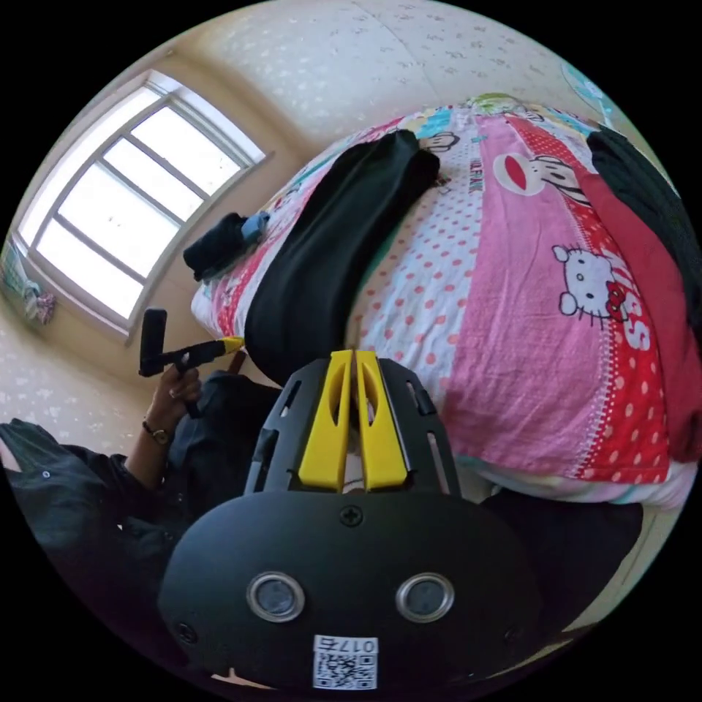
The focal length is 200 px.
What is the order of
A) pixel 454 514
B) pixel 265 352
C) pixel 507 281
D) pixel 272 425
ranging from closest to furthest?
pixel 454 514, pixel 272 425, pixel 507 281, pixel 265 352

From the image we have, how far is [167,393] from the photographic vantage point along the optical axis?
0.25m

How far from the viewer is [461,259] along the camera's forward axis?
0.525 feet

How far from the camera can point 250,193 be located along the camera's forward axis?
119.0 centimetres

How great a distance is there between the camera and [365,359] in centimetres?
11.1

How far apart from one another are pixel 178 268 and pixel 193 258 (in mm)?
952

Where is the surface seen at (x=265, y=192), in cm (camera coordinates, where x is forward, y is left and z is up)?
(126.0, 67.8, 133.3)

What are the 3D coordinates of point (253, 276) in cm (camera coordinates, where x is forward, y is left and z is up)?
(40.6, 21.4, 18.1)

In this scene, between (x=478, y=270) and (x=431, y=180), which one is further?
(x=431, y=180)

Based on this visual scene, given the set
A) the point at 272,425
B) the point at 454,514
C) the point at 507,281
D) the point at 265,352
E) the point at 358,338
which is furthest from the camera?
the point at 265,352

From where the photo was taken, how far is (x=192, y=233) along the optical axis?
1039 millimetres

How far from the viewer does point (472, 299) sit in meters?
0.14

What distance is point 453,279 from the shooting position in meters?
0.16

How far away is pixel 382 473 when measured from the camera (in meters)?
0.06

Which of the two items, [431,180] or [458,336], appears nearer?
[458,336]

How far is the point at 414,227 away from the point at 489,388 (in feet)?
0.70

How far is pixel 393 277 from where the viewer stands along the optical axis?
201mm

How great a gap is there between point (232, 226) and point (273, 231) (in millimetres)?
191

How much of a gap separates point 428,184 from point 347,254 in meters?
0.21

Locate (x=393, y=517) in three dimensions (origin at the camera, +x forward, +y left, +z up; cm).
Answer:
(4.3, -1.2, -4.1)

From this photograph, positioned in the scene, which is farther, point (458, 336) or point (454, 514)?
point (458, 336)

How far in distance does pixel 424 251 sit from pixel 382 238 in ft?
0.25

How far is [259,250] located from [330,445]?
611 mm
